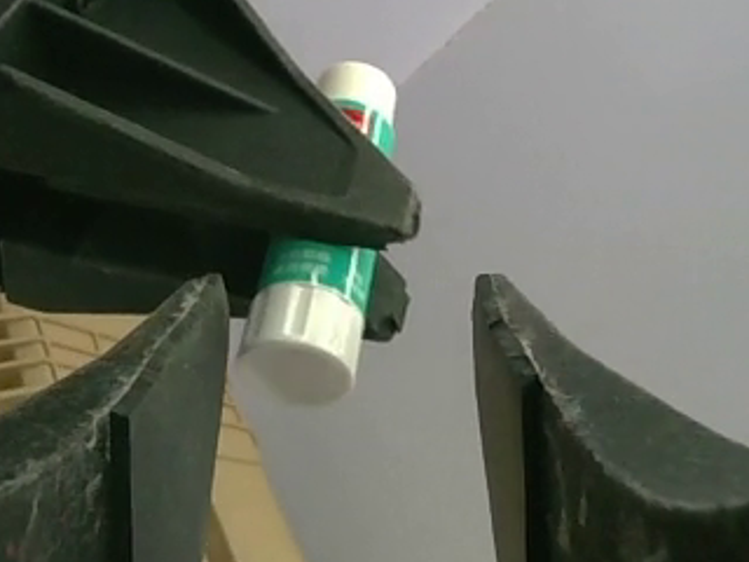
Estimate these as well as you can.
fingertip-to-glue stick at (303, 329) lateral offset:
Left 0.7 centimetres
